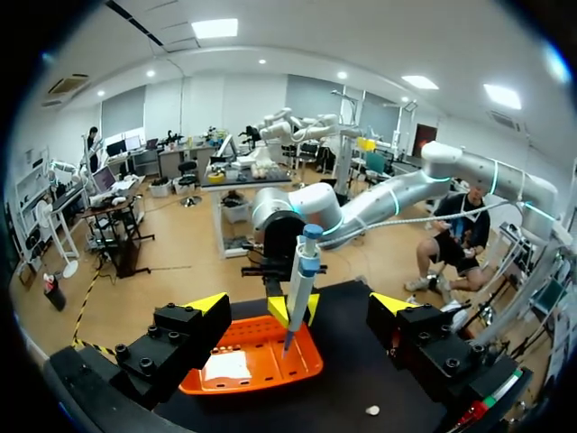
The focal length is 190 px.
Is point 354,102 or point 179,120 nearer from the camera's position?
point 354,102

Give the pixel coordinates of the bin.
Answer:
(226, 383)

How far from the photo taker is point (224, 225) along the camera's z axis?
7.199ft

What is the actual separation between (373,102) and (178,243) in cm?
622.1

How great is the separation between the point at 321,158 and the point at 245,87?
260.3 cm

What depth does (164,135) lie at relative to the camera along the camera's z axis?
3.472 meters

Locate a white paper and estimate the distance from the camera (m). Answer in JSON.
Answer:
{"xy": [227, 365], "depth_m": 0.335}

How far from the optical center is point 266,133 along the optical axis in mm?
1309

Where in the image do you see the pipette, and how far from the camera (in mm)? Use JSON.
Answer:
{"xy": [302, 275], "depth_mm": 180}

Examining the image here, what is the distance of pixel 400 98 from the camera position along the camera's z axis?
13.338 feet

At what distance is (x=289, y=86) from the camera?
12.882 feet

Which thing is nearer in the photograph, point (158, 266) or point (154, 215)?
point (158, 266)

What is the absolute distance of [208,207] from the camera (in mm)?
2554

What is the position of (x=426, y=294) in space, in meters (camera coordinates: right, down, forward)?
(1.269, 0.678, 1.485)

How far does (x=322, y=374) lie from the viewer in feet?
1.113

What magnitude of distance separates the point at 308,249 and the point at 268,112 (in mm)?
4935

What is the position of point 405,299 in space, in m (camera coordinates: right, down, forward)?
(0.978, 0.669, 1.458)

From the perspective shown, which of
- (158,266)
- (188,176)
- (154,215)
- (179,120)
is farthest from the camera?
(179,120)

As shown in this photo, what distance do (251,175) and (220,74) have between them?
383.7 cm

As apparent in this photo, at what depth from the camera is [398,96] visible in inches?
155.84
